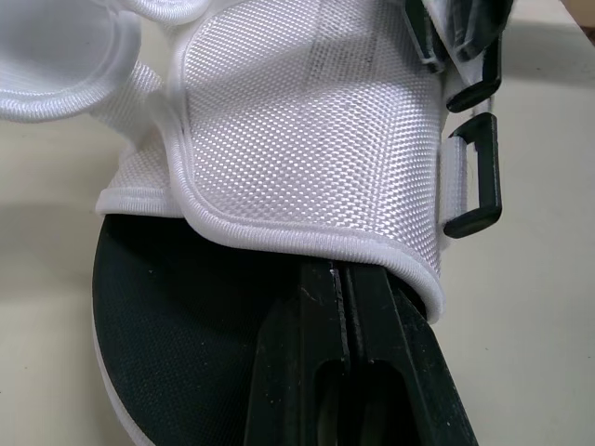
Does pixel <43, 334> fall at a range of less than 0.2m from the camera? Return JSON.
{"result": true}

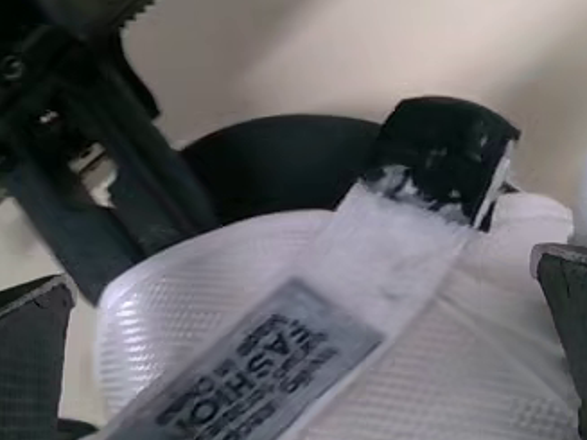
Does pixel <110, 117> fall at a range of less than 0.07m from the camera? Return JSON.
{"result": false}

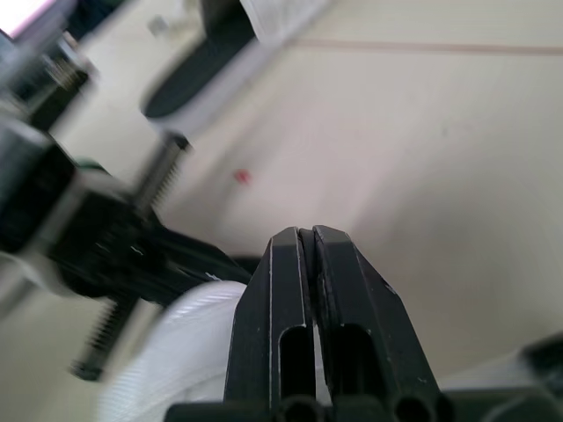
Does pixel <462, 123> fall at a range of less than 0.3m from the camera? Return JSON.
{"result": true}

